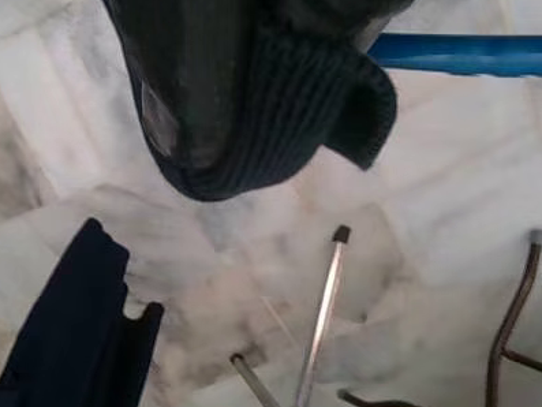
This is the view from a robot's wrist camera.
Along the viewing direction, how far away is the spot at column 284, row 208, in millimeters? 930 mm
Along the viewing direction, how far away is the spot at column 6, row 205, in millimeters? 818 mm
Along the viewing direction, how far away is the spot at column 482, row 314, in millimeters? 927 mm
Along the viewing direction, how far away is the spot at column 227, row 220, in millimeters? 899 mm
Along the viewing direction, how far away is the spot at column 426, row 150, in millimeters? 983 mm
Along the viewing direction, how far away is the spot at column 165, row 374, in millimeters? 868 mm
